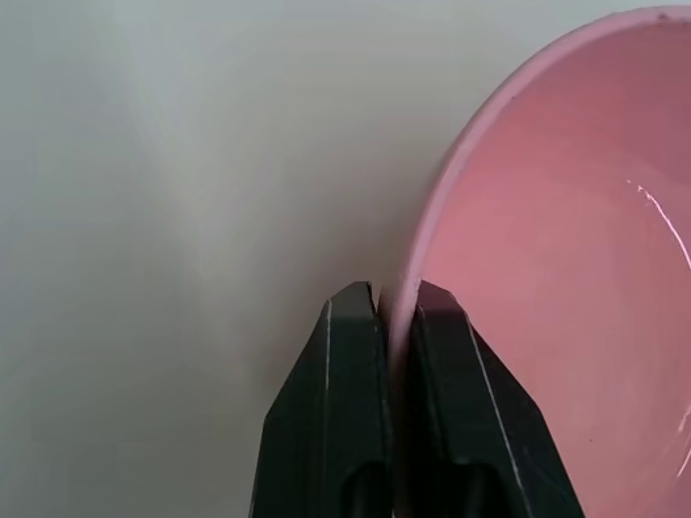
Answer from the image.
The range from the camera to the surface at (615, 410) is 5.4 inches.
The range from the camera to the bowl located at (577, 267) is 5.2 inches.
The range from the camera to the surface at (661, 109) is 4.4 inches.
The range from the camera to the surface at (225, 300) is 5.4 inches.
